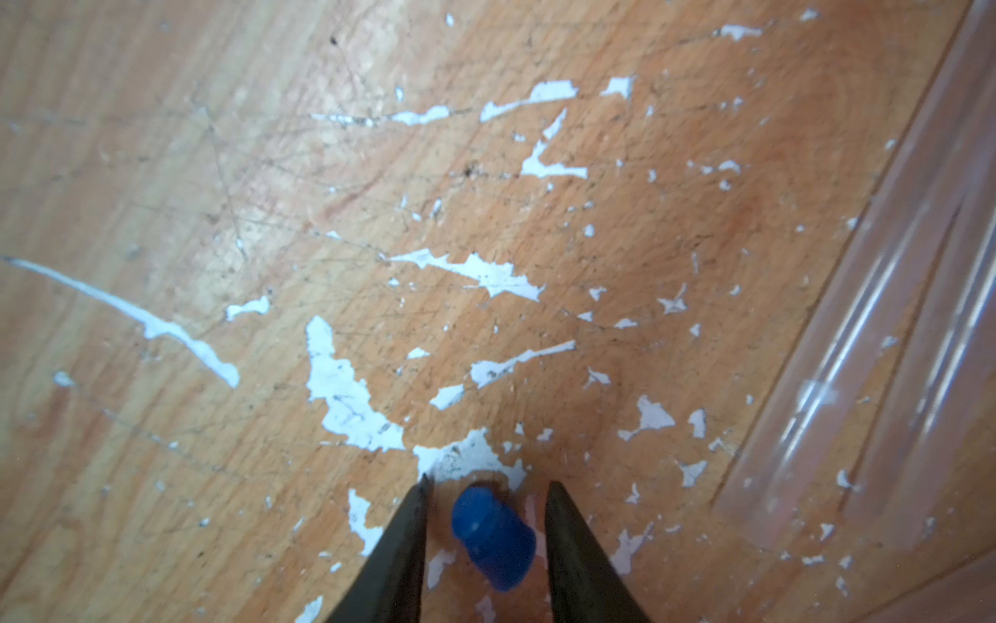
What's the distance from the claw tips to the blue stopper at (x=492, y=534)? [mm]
9 mm
